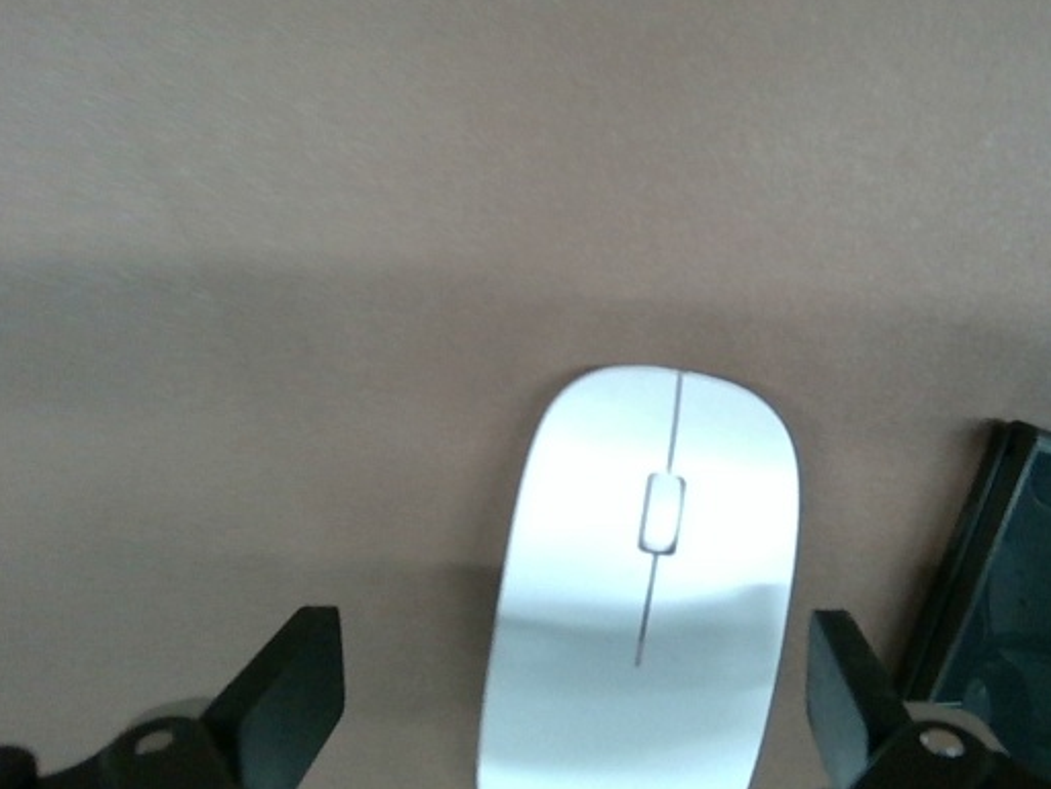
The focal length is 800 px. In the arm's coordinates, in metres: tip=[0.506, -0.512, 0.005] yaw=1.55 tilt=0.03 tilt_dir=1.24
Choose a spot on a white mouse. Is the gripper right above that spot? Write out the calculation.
White mouse: at (646, 626)
Where the gripper would land: (575, 657)
Error right in the picture: about 0.015 m
Error up in the picture: about 0.015 m
Picture right, in the arm's axes = (cos(yaw), sin(yaw)) = (cos(1.55), sin(1.55)) = (0.021, 1.000)
Picture up, in the arm's axes = (-sin(yaw), cos(yaw)) = (-1.000, 0.021)
Move = error right * picture right + error up * picture up = 0.015 * (0.021, 1.000) + 0.015 * (-1.000, 0.021) = (-0.015, 0.015) m
Target = tip + move = (0.506, -0.512) + (-0.015, 0.015) = (0.491, -0.497) m
Distance to move = sqrt((-0.015)^2 + 0.015^2) = 0.021 m
Lined up (within 0.02 m)? 0.021 >= 0.02, so no
